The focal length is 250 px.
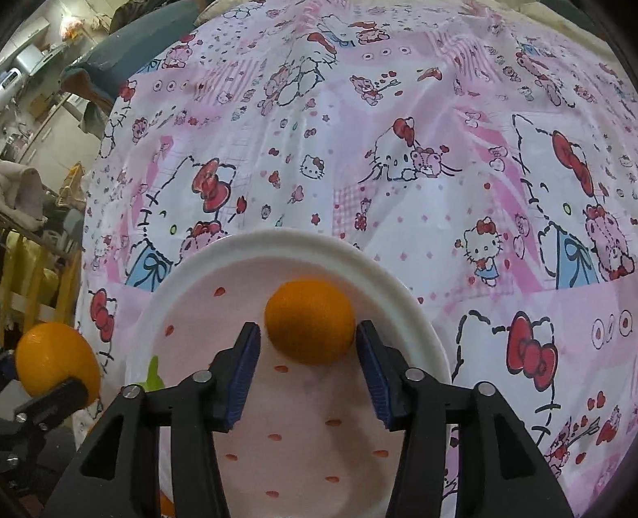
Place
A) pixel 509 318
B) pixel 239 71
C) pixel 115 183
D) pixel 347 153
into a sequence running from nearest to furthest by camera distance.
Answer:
1. pixel 509 318
2. pixel 347 153
3. pixel 115 183
4. pixel 239 71

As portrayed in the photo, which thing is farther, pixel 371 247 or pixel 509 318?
pixel 371 247

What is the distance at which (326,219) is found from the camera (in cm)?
15.3

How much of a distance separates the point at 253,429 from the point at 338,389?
2.36 inches

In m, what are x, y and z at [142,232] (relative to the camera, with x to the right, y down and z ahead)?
(-0.159, -0.025, 0.186)

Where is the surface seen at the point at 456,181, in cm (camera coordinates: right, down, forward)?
(9.0, -5.1, 14.1)

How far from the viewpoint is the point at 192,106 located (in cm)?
23.8

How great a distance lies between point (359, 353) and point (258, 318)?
68 millimetres

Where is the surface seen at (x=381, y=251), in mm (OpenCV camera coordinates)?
(36, -4, 141)

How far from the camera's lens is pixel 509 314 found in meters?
0.101

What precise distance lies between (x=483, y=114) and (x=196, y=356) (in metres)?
0.287

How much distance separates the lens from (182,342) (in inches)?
5.83

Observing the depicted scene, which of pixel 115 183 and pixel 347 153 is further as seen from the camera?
pixel 115 183

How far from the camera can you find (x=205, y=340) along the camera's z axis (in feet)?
0.487

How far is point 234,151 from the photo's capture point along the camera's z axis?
199 mm

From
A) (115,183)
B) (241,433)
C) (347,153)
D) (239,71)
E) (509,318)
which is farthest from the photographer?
(239,71)

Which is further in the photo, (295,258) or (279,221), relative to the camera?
(279,221)

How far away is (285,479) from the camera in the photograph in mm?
103

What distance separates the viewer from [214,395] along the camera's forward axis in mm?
69

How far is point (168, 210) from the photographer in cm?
19.3

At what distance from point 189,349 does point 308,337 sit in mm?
97

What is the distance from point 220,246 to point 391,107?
0.174 meters

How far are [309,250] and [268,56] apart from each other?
0.987 feet
